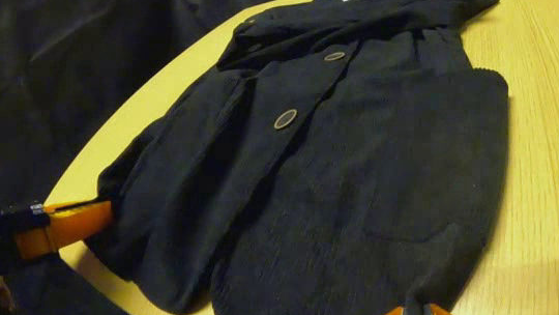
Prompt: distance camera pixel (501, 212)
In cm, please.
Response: 13.6 cm.

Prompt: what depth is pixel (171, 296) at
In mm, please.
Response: 190 mm.

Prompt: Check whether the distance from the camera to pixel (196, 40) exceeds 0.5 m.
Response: Yes.

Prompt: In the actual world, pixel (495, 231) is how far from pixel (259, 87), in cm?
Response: 24.7 cm.

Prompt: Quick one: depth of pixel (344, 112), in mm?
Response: 243 mm.

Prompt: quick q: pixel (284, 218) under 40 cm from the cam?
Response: Yes.

